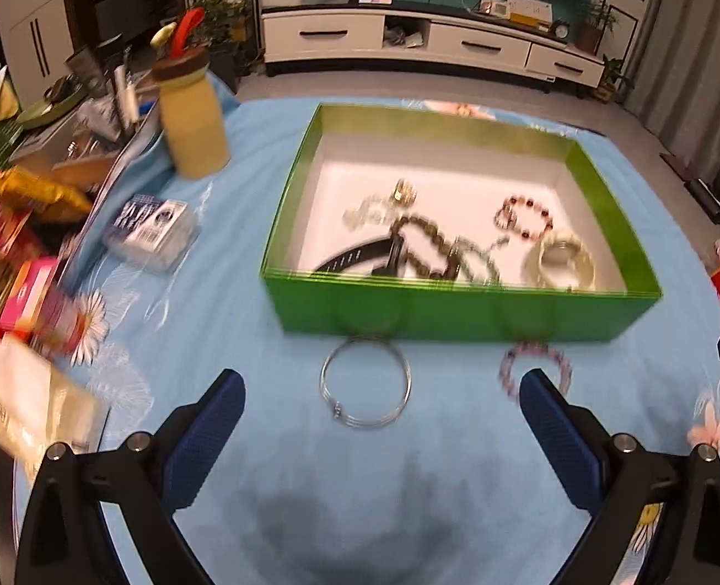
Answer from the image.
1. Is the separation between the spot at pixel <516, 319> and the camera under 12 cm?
No.
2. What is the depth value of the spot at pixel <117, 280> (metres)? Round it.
0.25 m.
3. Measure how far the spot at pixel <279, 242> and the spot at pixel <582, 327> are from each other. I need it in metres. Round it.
0.22 m.
